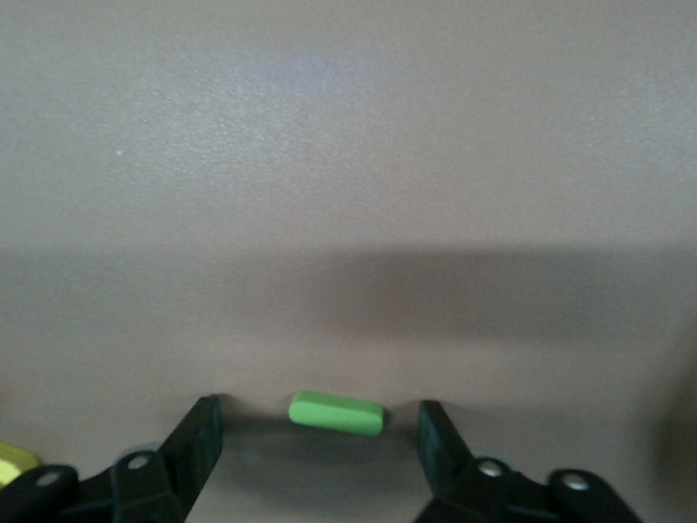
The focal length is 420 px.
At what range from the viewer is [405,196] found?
0.455 feet

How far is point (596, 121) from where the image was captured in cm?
13.2

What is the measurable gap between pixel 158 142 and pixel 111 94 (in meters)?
0.022

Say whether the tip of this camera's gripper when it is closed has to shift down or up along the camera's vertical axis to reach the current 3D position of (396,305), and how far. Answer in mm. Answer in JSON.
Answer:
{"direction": "up", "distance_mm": 45}

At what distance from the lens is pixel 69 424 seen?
0.157m

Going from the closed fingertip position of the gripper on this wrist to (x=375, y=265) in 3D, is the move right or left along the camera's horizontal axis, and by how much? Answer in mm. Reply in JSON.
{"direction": "right", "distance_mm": 19}

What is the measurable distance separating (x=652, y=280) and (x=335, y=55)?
12.7cm

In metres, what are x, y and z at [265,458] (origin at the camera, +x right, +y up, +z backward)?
(-0.031, -0.071, -0.153)

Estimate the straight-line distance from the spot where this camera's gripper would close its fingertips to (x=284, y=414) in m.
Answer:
0.019

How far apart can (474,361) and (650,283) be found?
6.3 cm

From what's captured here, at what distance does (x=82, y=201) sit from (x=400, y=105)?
114 mm

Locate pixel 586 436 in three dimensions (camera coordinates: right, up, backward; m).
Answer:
(0.081, -0.060, -0.145)

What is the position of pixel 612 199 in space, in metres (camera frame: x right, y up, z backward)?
(0.084, 0.020, -0.134)

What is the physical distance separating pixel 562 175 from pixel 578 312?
45 millimetres

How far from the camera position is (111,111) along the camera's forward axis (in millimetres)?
141

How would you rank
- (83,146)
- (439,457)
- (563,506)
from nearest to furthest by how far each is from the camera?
(563,506) < (439,457) < (83,146)

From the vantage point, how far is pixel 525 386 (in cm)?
14.4

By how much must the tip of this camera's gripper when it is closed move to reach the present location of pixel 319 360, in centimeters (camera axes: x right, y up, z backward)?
(0.0, 2.6, 1.6)

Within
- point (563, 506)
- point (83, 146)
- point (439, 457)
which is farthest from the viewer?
point (83, 146)

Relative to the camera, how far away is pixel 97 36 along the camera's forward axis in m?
0.139

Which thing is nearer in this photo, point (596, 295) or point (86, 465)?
point (596, 295)

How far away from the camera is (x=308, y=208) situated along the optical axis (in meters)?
0.141

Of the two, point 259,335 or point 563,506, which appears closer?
point 563,506

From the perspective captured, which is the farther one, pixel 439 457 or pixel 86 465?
pixel 86 465

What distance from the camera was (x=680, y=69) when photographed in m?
0.129

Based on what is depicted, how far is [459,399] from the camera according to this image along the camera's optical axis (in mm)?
146

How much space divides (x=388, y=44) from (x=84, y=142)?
108 millimetres
